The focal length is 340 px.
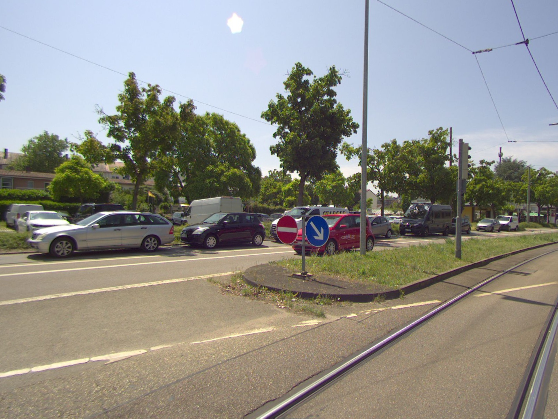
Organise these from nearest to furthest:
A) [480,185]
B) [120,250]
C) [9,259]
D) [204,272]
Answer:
1. [204,272]
2. [9,259]
3. [120,250]
4. [480,185]

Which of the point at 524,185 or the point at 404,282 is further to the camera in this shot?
the point at 524,185

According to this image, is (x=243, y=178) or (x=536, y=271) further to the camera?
(x=243, y=178)

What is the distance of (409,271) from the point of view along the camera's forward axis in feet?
25.7

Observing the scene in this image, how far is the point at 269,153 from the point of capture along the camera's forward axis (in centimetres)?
1982

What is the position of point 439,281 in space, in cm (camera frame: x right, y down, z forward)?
(364, 157, 759)

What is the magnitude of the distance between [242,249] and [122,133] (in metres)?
7.56

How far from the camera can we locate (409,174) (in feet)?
109

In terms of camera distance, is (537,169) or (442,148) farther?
(537,169)

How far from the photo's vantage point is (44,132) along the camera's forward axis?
80284 mm

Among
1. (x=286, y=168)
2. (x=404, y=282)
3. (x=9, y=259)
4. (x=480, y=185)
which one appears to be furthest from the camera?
(x=480, y=185)

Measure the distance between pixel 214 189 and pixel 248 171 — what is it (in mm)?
9163

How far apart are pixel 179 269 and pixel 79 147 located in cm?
796

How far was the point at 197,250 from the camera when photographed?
1362cm

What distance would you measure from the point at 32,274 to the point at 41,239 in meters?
2.99

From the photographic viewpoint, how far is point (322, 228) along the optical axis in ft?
21.5

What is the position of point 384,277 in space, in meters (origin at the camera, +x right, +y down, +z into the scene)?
(2.23, 1.36, 7.09)

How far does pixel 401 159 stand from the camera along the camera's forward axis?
2525 centimetres

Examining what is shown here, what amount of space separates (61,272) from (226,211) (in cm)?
1632

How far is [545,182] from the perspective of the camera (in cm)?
6164

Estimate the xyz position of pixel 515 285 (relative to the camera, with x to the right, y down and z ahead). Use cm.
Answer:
(529, 164, 744)

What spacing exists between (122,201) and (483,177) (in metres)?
51.5

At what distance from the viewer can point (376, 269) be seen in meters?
7.29
